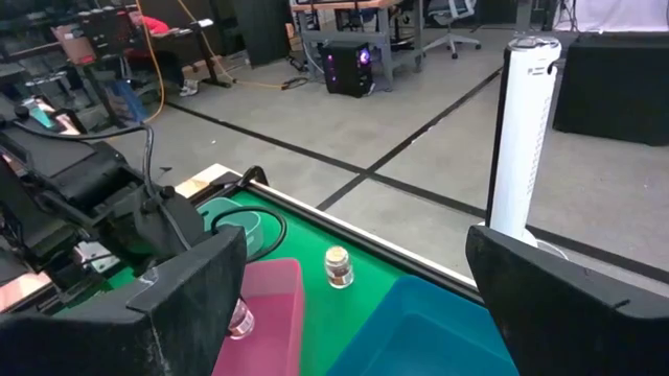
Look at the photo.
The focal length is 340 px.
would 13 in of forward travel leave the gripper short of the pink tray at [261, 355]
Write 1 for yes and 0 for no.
0
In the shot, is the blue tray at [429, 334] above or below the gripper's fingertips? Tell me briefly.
In the shot, the blue tray at [429, 334] is below the gripper's fingertips.
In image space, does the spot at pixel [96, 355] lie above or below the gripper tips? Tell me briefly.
The spot at pixel [96, 355] appears below the gripper tips in the image.
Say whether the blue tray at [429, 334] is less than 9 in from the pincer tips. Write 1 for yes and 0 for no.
0
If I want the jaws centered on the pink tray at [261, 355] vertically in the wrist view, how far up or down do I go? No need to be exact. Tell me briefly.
Offset is 13 in down.
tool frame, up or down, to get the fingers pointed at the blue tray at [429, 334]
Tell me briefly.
Move down.
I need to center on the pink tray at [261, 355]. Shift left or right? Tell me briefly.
For the pink tray at [261, 355], it's left.
